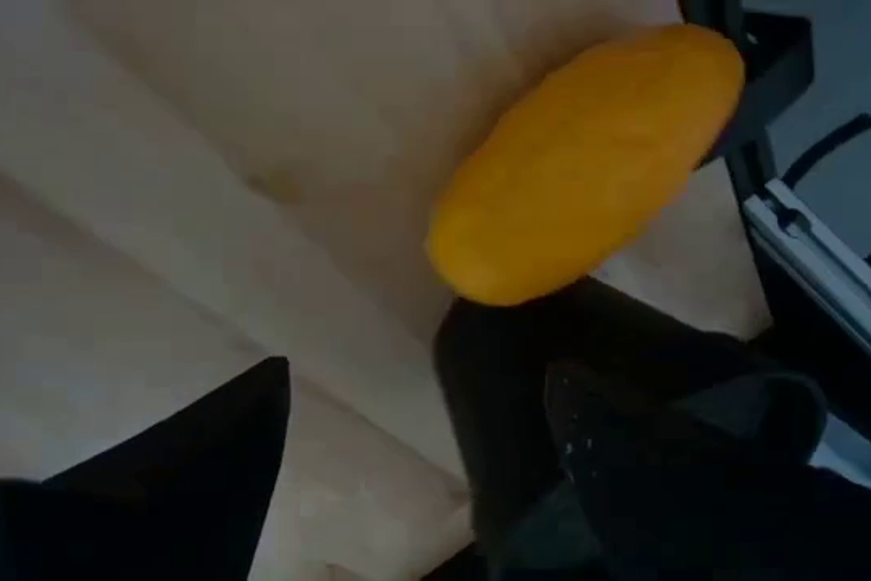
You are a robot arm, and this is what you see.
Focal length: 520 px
> How far ahead of the fingertips is the yellow squash near (583,170), measured along the gripper's pointing direction? Tell me briefly.
The yellow squash near (583,170): 5.6 cm.
> If you want to line up with the yellow squash near (583,170), is it a left or a right move? Tell me briefly.
From what I can see, right.
